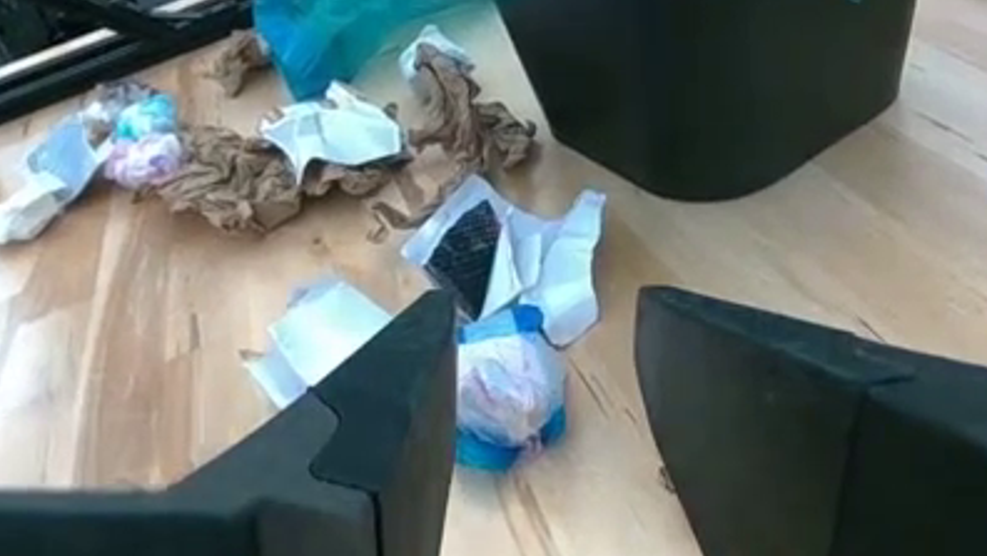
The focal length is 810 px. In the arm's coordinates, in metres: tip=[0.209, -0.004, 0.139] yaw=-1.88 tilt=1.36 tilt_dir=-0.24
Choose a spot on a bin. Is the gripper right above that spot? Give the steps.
Bin: pixel (706, 73)
Going straight down, the gripper lands: below the picture
Offset right in the picture ~ 0.059 m
Offset up in the picture ~ 0.205 m
Picture right, in the arm's axes = (cos(yaw), sin(yaw)) = (cos(-1.88), sin(-1.88)) = (-0.304, -0.953)
Picture up, in the arm's axes = (-sin(yaw), cos(yaw)) = (0.953, -0.304)
Move = offset right * picture right + offset up * picture up = 0.059 * (-0.304, -0.953) + 0.205 * (0.953, -0.304) = (0.177, -0.119) m
Goal = tip + move = (0.209, -0.004) + (0.177, -0.119) = (0.386, -0.123) m
Length of the move = sqrt(0.177**2 + (-0.119)**2) = 0.213 m
Lined up (within 0.02 m)? 0.213 >= 0.02, so no
